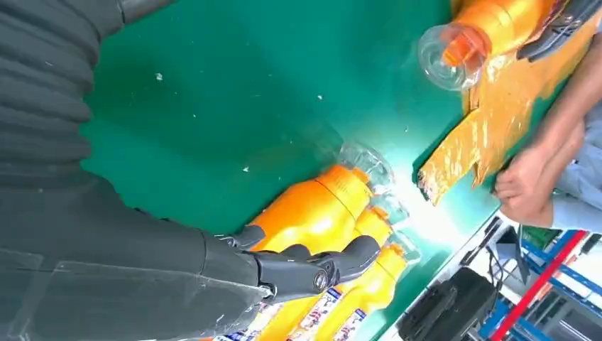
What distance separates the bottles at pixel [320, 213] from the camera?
25.9 cm

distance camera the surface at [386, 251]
41.4 cm

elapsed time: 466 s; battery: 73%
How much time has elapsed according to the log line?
466 s

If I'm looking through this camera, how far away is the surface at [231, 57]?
19.9 cm

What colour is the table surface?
Green

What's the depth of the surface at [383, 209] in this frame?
33.2 cm

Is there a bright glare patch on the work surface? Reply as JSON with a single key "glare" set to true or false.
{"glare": true}

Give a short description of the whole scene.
A black robot hand reaches over a green work surface towards a group of orange bottles with clear caps. Another orange bottle is at the upper right, near a shiny orange-brown sheet and a person's arm. Blue and red metal framing and other equipment can be seen in the lower right corner.

